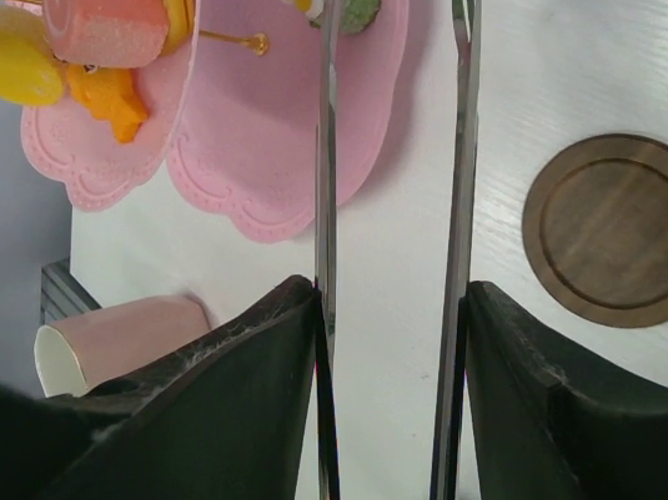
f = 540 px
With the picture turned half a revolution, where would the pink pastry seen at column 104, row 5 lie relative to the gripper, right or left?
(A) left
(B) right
B
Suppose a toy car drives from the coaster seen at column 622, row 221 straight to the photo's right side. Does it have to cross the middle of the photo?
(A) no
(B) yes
A
